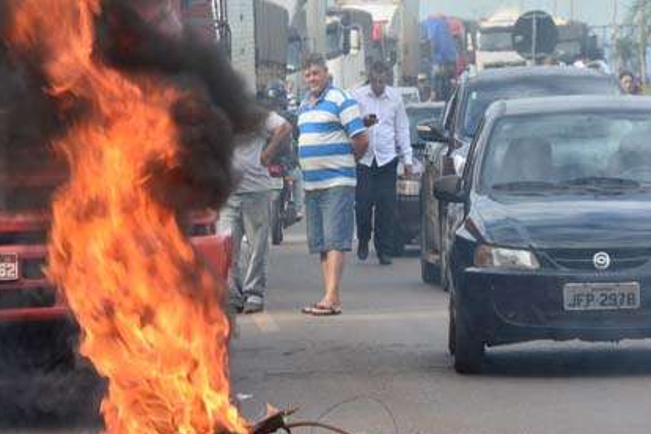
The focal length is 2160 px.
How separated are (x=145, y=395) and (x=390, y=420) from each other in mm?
5002

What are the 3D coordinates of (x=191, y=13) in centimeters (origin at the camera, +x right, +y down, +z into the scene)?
(-76, -115, 1216)

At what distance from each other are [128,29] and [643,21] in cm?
6543

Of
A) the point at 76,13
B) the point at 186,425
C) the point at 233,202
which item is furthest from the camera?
the point at 233,202

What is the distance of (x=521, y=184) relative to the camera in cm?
1408

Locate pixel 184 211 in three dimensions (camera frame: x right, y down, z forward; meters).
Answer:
(-0.47, -0.02, 7.14)

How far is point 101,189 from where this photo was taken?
6989 millimetres

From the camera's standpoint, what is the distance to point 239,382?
13.0 meters

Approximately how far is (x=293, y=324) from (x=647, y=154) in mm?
3755

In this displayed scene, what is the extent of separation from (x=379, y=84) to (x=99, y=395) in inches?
428

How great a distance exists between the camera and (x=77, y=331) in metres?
11.3

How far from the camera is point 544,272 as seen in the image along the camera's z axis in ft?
42.4

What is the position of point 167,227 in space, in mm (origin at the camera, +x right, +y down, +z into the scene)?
(-509, 33, 6942)

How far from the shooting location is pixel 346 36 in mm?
51739

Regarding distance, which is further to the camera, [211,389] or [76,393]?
[76,393]

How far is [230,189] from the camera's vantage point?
769 centimetres

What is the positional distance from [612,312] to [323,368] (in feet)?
6.40

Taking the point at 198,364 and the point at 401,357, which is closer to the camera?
the point at 198,364

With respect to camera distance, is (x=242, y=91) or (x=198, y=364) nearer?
(x=198, y=364)

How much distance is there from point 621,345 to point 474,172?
180cm

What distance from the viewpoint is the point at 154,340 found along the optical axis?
6688 millimetres

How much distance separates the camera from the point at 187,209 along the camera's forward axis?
23.5 feet

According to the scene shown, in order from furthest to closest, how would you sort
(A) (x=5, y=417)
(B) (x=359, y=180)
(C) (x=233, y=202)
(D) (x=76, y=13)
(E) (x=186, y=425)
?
(B) (x=359, y=180), (C) (x=233, y=202), (A) (x=5, y=417), (D) (x=76, y=13), (E) (x=186, y=425)
